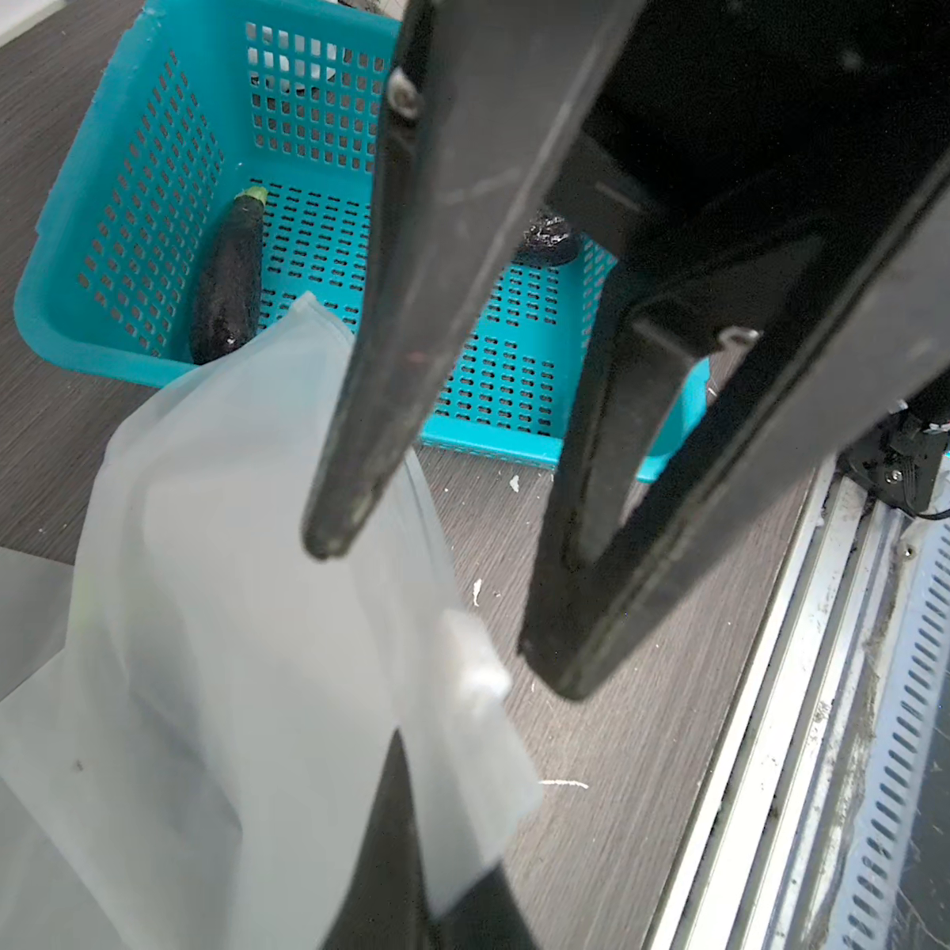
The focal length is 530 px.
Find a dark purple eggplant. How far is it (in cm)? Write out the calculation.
Pixel: (226, 311)
Endpoints: (201, 272), (259, 279)
Size in pixels = √((259 − 201)² + (279 − 272)²) = 58 px
Real size ≈ 3.6 cm
Depth = focal length × real size ÷ size in pixels = 530 × 3.6 ÷ 58 = 32.9 cm
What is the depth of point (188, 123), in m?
0.347
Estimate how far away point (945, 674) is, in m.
0.373
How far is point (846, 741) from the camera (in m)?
0.347
